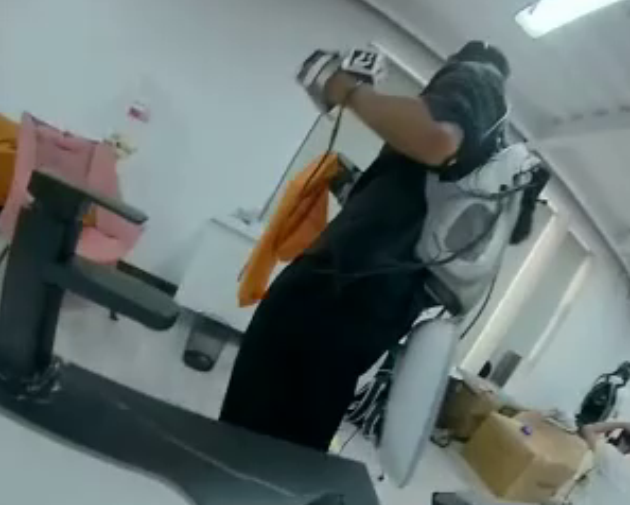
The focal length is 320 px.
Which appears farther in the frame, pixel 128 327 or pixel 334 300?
pixel 128 327

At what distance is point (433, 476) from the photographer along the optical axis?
5.659 ft

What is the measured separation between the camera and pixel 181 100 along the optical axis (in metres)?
2.62

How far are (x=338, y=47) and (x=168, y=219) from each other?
2039 millimetres

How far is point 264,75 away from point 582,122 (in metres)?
2.72

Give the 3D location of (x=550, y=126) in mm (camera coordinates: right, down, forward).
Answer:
(2178, -1369, 2611)

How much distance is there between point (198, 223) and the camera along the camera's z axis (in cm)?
279.6

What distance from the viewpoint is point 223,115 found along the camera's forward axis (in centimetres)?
270.4

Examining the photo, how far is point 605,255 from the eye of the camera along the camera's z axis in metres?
3.32

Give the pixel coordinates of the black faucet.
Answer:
[45, 287]

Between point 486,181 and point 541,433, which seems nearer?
point 486,181

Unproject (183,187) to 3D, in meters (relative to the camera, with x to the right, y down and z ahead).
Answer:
(-1.087, -0.554, 2.725)

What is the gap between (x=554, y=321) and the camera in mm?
3397

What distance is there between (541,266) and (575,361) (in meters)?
1.73

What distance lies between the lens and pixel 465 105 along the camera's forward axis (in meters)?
0.52

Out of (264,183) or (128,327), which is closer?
(128,327)

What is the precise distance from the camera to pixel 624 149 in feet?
6.75

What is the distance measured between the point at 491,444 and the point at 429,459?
24.48 inches
